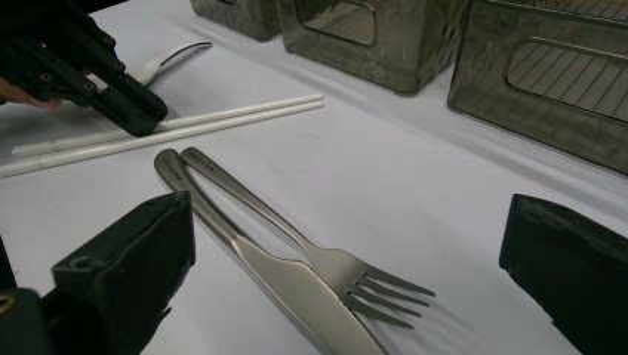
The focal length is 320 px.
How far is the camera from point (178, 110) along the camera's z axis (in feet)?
0.902

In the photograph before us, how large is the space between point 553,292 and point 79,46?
0.976ft

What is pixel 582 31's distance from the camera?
0.512 ft

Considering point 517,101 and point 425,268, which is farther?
point 517,101

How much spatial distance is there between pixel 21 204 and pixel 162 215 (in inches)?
8.99

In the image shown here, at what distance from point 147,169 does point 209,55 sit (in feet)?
0.538

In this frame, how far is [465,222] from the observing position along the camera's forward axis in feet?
0.552

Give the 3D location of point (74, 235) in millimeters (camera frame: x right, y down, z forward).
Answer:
(-146, 36, 196)

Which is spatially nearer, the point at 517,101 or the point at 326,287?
the point at 326,287

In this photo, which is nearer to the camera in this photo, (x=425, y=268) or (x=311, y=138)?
(x=425, y=268)

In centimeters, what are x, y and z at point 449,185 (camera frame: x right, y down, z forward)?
(7.9, 0.5, 18.6)

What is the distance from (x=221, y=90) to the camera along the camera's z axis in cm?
28.7

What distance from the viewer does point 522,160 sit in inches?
7.54

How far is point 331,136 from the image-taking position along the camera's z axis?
22.7 centimetres

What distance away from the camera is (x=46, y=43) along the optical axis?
22.4 centimetres

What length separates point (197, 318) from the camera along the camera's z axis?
0.497 feet

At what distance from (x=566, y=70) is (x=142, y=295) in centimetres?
30.8
